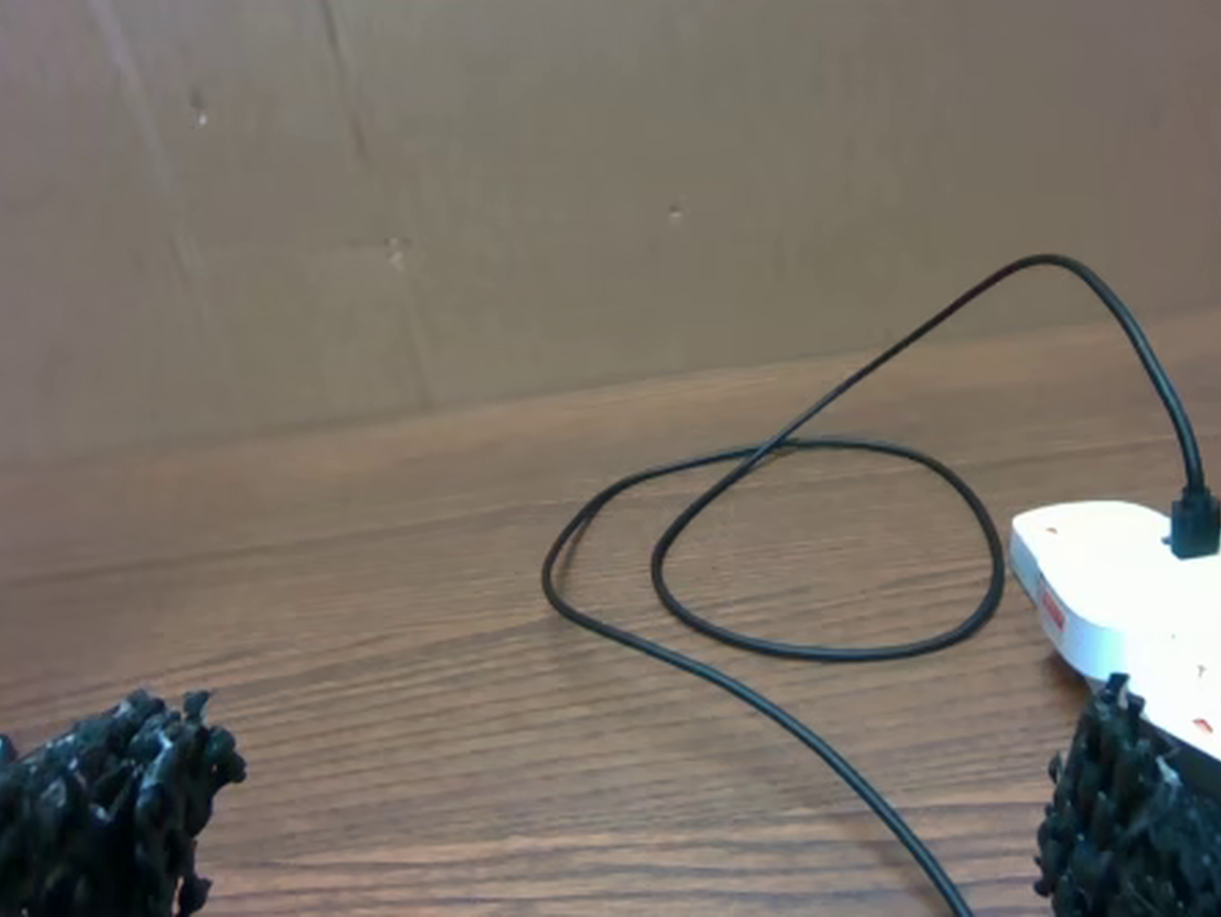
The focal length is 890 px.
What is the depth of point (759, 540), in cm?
43.8
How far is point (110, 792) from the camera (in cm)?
7.8
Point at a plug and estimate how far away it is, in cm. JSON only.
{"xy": [1197, 515], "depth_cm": 28.5}
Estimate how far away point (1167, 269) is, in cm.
61.3
